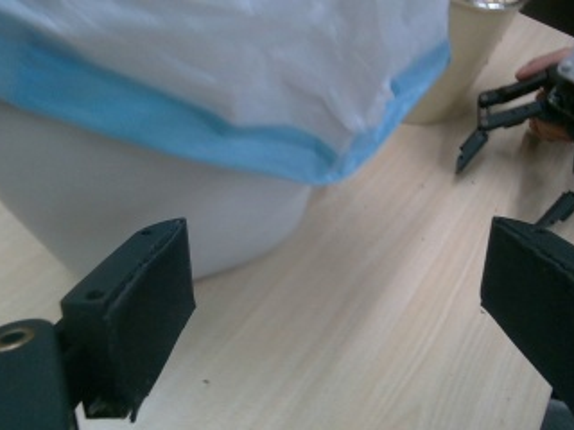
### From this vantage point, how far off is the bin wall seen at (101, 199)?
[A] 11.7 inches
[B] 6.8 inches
B

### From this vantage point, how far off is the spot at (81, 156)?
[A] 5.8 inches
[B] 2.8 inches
A

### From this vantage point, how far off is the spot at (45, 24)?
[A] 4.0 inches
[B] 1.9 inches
A

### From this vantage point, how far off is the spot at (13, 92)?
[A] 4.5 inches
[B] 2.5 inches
A

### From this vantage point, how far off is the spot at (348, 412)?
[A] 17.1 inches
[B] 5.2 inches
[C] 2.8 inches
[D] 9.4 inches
D

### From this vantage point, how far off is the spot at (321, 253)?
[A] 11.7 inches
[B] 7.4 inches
A

